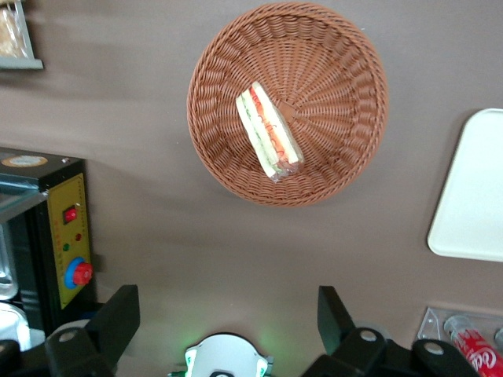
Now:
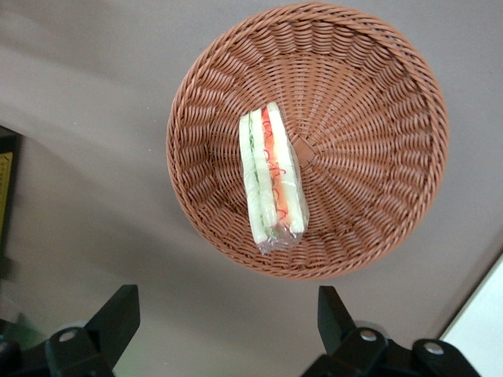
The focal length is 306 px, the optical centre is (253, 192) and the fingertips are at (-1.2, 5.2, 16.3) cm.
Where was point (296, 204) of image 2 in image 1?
[289, 144]
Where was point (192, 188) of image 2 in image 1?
[216, 159]
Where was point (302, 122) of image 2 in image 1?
[280, 89]
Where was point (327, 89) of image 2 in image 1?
[291, 61]
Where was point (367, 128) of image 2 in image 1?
[327, 80]
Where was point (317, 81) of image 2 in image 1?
[282, 57]
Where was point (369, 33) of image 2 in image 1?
[306, 14]
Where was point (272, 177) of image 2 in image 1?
[268, 132]
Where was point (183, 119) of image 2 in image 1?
[197, 112]
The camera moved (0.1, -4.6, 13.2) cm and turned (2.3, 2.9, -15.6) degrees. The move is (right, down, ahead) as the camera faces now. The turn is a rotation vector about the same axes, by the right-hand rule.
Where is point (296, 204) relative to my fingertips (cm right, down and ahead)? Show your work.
In image 1: (289, 144)
Lens distortion: small
With the camera's turn undone = (289, 144) rotated by (-2.3, -2.9, 15.6) degrees = (283, 166)
Parallax in y = 166 - 204 = -38 px
Pixels from centre = 166 - 192 = -26 px
Depth = (focal length * move down - pixels from centre * move ahead) / parallax = (306 * (-4.6) - (-26) * 13.2) / (-38) = (-1407.6 - (-343.2)) / (-38) = -1064.4 / (-38) = 28.0 cm
Right of the camera = (x - centre x) * depth / focal length = (296 - 253) * 28.0 / 306 = 3.9 cm
Down from the camera = (y - centre y) * depth / focal length = (204 - 192) * 28.0 / 306 = 1.1 cm
Offset = (right, down, depth) - fingertips = (3.9, 1.1, 28.0) - (-1.2, 5.2, 16.3) = (5.1, -4.1, 11.7) cm
Would the fingertips close on that exact spot? no
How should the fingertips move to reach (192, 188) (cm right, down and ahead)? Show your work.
In image 1: (216, 159)
Lens distortion: small
With the camera's turn undone = (216, 159) rotated by (-2.3, -2.9, 15.6) degrees = (209, 160)
Parallax in y = 160 - 188 = -28 px
Pixels from centre = 160 - 192 = -32 px
Depth = (focal length * move down - pixels from centre * move ahead) / parallax = (306 * (-4.6) - (-32) * 13.2) / (-28) = (-1407.6 - (-422.4)) / (-28) = -985.2 / (-28) = 35.2 cm
Right of the camera = (x - centre x) * depth / focal length = (192 - 253) * 35.2 / 306 = -7.0 cm
Down from the camera = (y - centre y) * depth / focal length = (188 - 192) * 35.2 / 306 = -0.5 cm
Offset = (right, down, depth) - fingertips = (-7.0, -0.5, 35.2) - (-1.2, 5.2, 16.3) = (-5.8, -5.7, 18.9) cm
Would the fingertips close on that exact spot? no
